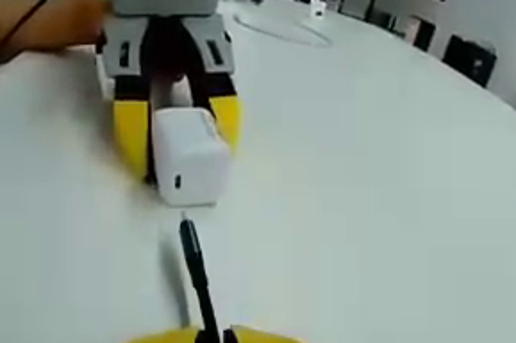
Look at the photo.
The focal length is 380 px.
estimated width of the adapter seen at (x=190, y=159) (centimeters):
3.8
